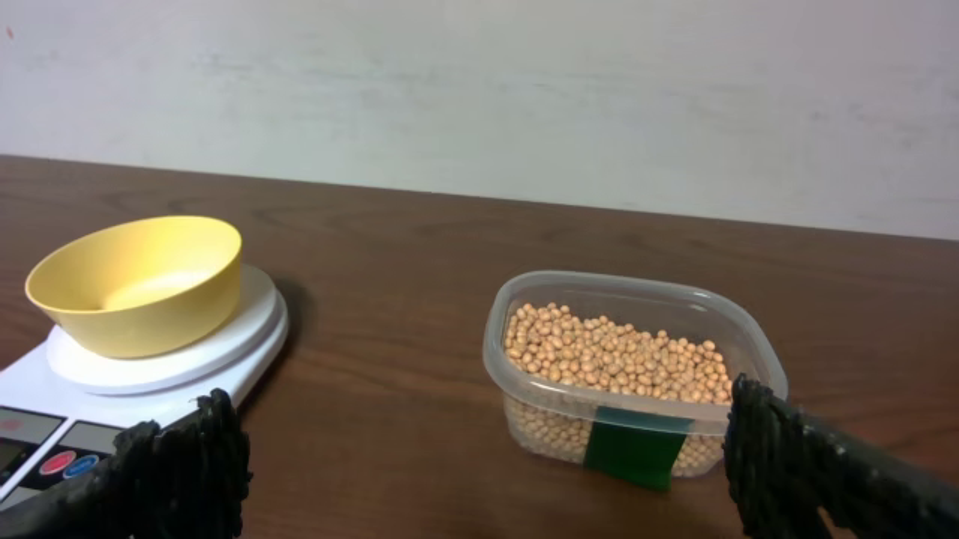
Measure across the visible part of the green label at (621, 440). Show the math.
Physical span ≈ 4.6 cm
Opposite edges: (592, 432), (676, 455)
Span in the image = √((676 − 592)² + (455 − 432)²) = 87 px
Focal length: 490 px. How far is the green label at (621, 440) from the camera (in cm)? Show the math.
Distance from the camera = focal length × physical span ÷ span in the image = 490 × 4.6 ÷ 87 = 25.9 cm
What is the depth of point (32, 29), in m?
0.60
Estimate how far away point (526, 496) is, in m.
0.27
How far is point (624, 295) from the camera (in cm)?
32.5
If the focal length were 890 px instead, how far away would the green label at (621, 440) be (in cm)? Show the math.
Distance from the camera = focal length × physical span ÷ span in the image = 890 × 4.6 ÷ 87 = 47.1 cm
